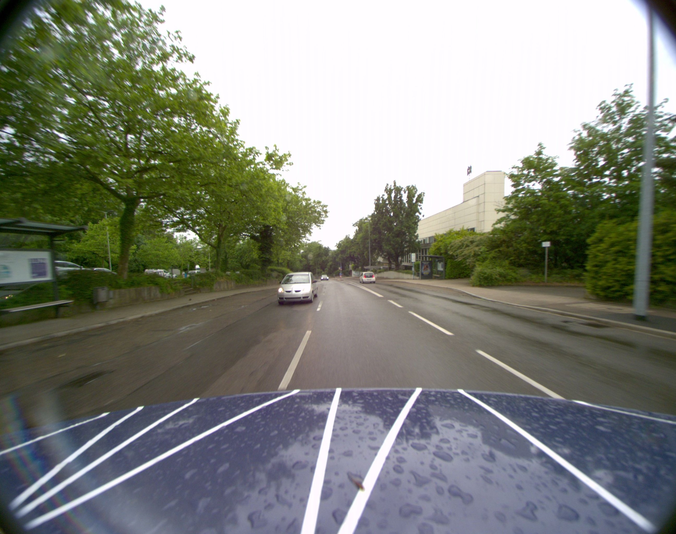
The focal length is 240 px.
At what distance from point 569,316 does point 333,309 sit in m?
7.89

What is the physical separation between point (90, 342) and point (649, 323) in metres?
14.5

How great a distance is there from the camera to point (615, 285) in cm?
832

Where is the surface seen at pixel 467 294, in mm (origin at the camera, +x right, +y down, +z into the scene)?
(7403, 1437, 13689)

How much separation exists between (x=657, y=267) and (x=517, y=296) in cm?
496

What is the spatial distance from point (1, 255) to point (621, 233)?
19.4m

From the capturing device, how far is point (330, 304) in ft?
38.5

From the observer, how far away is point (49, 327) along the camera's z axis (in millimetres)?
7119

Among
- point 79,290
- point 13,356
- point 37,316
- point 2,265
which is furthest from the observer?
point 79,290

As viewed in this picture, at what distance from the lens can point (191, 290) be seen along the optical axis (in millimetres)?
15871

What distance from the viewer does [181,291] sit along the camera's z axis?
560 inches

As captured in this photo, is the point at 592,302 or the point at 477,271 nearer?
the point at 592,302

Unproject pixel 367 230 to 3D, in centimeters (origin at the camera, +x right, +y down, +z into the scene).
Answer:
(533, -739, 4508)

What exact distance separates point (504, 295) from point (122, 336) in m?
15.7

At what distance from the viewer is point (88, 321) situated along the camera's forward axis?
7.91 meters

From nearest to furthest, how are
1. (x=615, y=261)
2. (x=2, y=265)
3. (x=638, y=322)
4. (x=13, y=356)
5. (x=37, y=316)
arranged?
(x=13, y=356)
(x=638, y=322)
(x=2, y=265)
(x=37, y=316)
(x=615, y=261)

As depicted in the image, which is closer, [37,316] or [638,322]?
[638,322]

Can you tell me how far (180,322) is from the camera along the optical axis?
27.9ft

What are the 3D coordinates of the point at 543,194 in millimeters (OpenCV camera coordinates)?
(15929, -5822, 18537)

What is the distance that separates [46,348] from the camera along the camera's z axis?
5729 mm

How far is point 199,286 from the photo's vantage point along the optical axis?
16629mm

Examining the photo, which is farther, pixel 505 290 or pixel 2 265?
pixel 505 290

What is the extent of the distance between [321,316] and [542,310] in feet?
25.8
